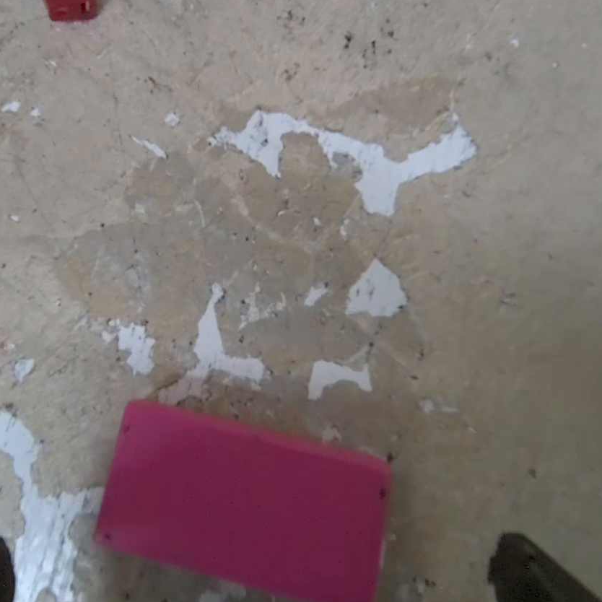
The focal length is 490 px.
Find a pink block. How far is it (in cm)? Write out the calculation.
Location: (240, 503)
Endpoints: (110, 471), (384, 540)
Span in the image = √((384 - 110)² + (540 - 471)²) = 283 px
True span ≈ 6.0 cm
Distance from the camera = focal length × true span / span in the image = 490 × 6.0 / 283 = 10.4 cm
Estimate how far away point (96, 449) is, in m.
0.12
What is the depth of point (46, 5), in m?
0.14
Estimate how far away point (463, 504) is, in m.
0.12
